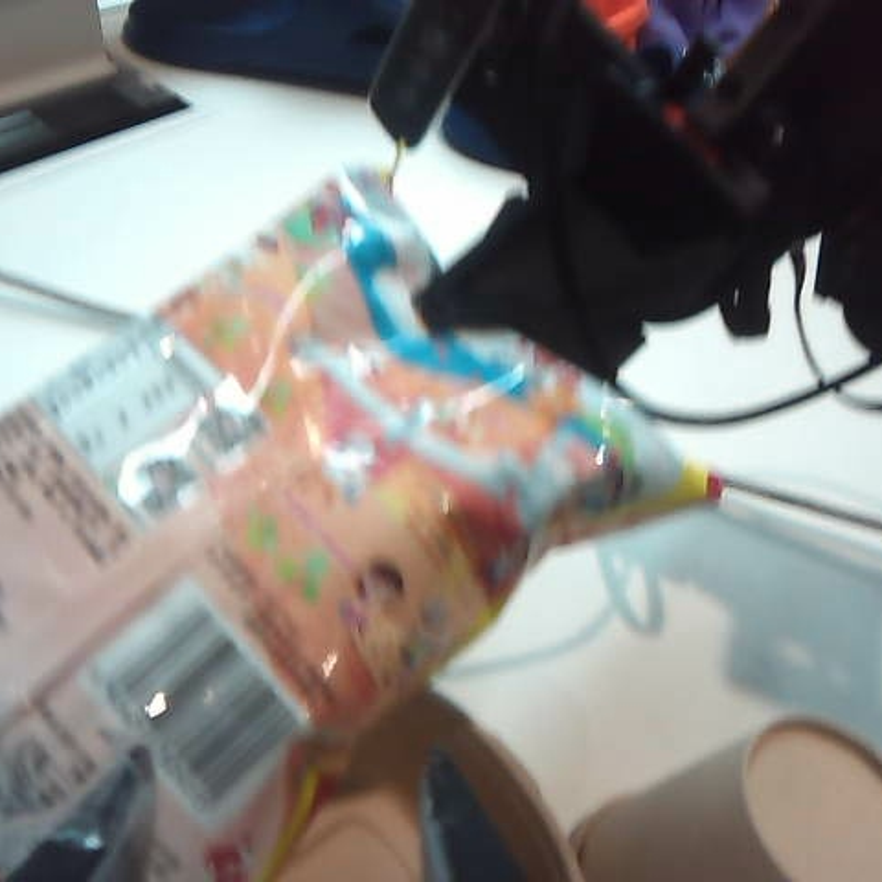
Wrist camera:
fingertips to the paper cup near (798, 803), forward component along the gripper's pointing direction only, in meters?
0.086 m.
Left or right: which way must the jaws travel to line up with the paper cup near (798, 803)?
Right.
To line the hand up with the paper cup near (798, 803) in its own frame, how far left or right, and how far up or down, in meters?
0.124 m right / 0.113 m down.
